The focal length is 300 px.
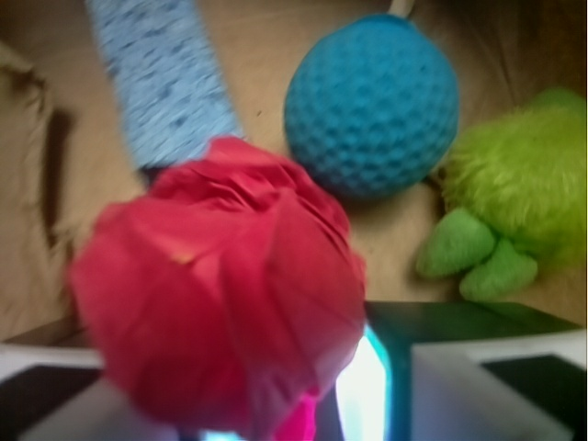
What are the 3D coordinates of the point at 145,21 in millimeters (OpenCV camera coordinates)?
(-33, -50, 70)

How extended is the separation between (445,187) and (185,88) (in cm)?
7.3

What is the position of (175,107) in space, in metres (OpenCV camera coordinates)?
(-0.024, -0.027, 0.068)

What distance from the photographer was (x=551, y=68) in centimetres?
9.7

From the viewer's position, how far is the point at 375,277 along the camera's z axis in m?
0.087

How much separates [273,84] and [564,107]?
3.21 inches

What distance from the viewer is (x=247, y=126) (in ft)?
0.292

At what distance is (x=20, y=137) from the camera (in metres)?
0.073

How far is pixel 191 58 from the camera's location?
0.234 ft

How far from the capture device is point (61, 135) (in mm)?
78

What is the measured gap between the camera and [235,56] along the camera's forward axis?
0.093m

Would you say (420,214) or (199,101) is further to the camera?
(420,214)

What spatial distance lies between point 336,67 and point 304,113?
11 mm

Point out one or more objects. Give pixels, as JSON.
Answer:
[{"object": "red paper", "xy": [220, 293]}]

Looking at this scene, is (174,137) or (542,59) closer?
(174,137)

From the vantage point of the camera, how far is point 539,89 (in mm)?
99
